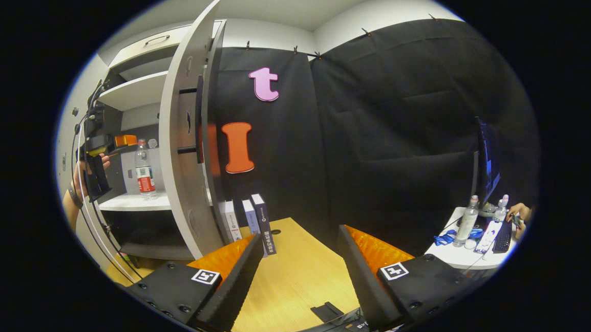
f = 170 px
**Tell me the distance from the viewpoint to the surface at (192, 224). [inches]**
7.9 inches

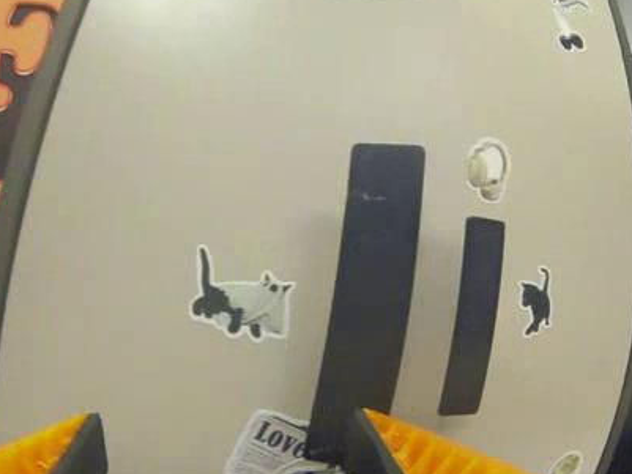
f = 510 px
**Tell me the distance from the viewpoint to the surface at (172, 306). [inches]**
10.7 inches

